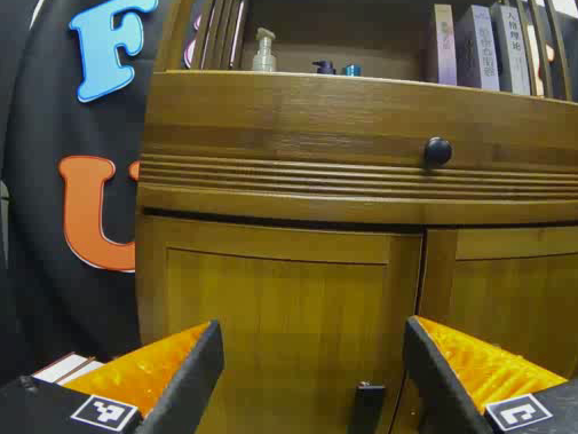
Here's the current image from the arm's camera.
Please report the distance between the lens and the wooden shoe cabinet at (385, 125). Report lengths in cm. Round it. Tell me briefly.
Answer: In camera coordinates, the wooden shoe cabinet at (385, 125) has a depth of 30 cm.
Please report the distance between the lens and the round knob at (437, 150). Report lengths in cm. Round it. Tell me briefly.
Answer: In camera coordinates, the round knob at (437, 150) has a depth of 29 cm.
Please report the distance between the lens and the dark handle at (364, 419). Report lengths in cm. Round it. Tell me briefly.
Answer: In camera coordinates, the dark handle at (364, 419) has a depth of 33 cm.
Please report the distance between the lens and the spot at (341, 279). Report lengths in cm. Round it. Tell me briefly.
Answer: In camera coordinates, the spot at (341, 279) has a depth of 32 cm.
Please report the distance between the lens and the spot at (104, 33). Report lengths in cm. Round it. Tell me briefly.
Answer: In camera coordinates, the spot at (104, 33) has a depth of 71 cm.
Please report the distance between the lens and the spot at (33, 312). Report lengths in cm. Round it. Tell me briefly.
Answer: In camera coordinates, the spot at (33, 312) has a depth of 79 cm.
